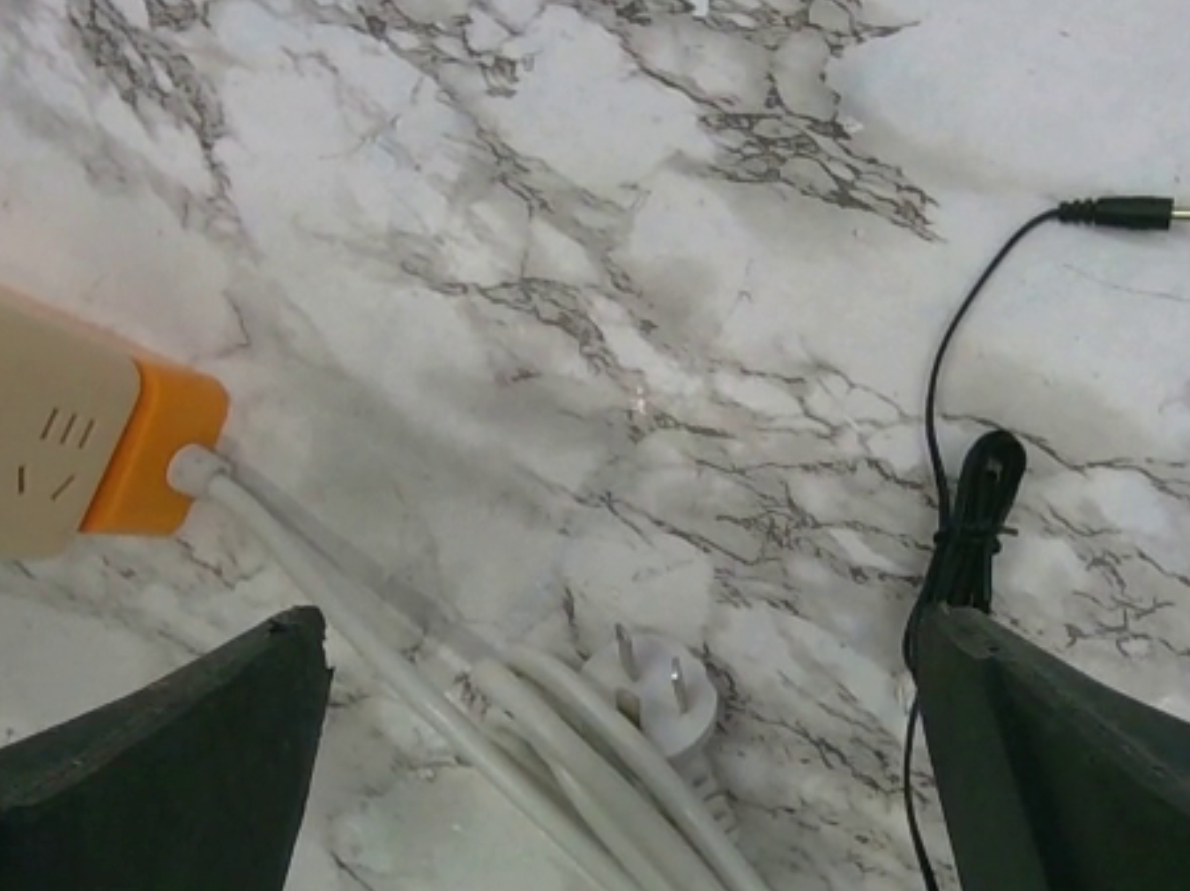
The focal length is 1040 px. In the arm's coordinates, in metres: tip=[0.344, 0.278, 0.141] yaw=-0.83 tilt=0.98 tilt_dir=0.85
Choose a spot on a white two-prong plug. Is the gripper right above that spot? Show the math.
White two-prong plug: pixel (657, 683)
Going straight down, the gripper lands at: (725, 622)
Gap right in the image ≈ -0.014 m
Gap up in the image ≈ -0.013 m
Image right, in the arm's axes = (cos(yaw), sin(yaw)) = (cos(-0.83), sin(-0.83)) = (0.675, -0.738)
Image up, in the arm's axes = (-sin(yaw), cos(yaw)) = (0.738, 0.675)
Move = gap right × image right + gap up × image up = -0.014 × (0.675, -0.738) + (-0.013) × (0.738, 0.675) = (-0.019, 0.002) m
Target = tip + move = (0.344, 0.278) + (-0.019, 0.002) = (0.325, 0.280) m
Distance to move = √((-0.019)² + 0.002²) = 0.019 m
Lined up (within 0.02 m)? 0.019 < 0.02, so yes
